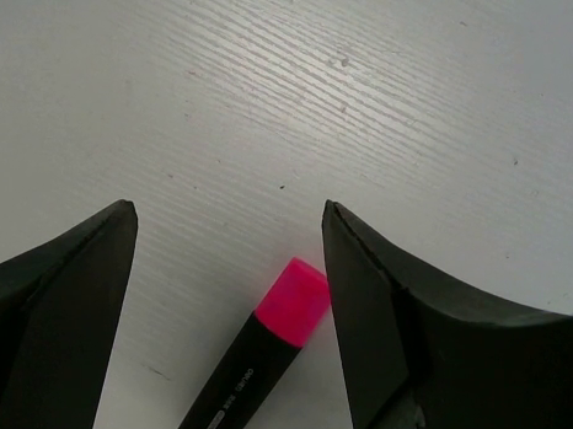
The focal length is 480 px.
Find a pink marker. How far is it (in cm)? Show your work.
Location: (288, 315)
Edge pixels: (230, 345), (278, 379)
Apparent span = √((278 − 230)² + (379 − 345)²) = 59 px
Actual span ≈ 2.6 cm
Depth = focal length × actual span / apparent span = 480 × 2.6 / 59 = 21.2 cm
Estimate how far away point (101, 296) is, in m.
0.116
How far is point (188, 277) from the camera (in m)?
0.238
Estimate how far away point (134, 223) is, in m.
0.154
